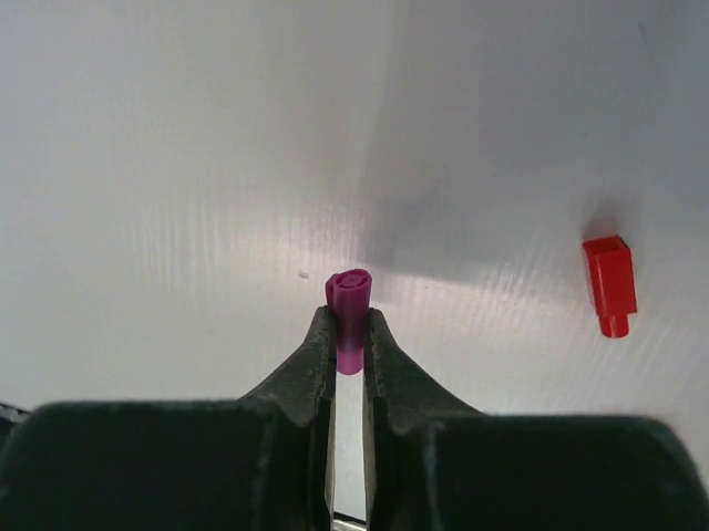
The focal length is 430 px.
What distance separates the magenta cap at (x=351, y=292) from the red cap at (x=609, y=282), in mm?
83
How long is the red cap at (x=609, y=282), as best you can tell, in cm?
3.5
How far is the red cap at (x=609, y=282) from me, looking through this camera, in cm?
13.8
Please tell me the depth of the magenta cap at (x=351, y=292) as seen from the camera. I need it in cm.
13.1
